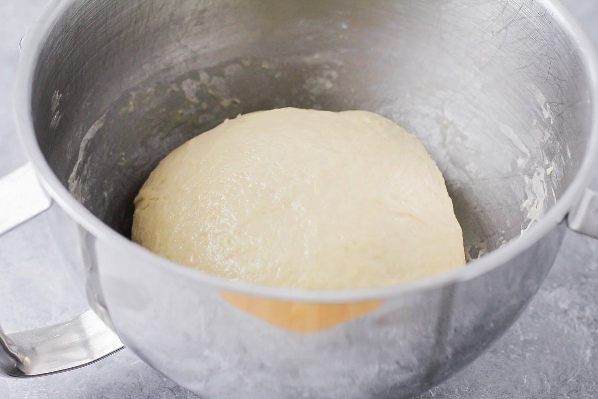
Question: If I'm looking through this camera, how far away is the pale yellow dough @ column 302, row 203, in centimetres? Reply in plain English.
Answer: Measured from the camera, the pale yellow dough @ column 302, row 203 is 42.4 centimetres away.

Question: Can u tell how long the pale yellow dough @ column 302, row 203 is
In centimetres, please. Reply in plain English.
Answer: Judging from the image, the pale yellow dough @ column 302, row 203 is about 14.0 centimetres long.

